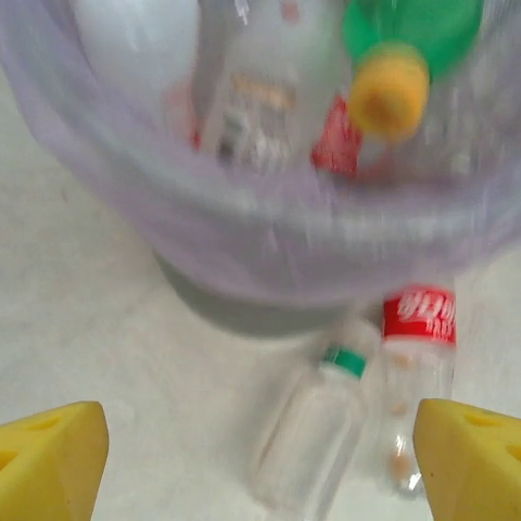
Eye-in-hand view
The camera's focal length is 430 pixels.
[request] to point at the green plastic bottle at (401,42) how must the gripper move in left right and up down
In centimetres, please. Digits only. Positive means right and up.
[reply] +5.9, +7.7
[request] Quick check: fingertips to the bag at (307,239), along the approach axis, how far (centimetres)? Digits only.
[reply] 4.9
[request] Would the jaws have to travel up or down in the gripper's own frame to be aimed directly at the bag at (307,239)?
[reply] up
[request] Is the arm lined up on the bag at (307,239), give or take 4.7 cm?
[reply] yes
